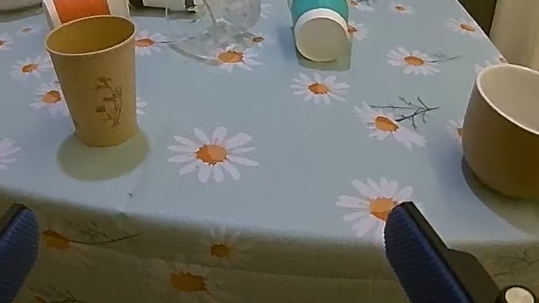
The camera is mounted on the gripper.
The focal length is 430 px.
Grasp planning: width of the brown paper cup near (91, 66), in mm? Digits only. 57
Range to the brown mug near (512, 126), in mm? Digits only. 229
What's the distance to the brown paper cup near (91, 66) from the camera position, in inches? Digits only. 11.5
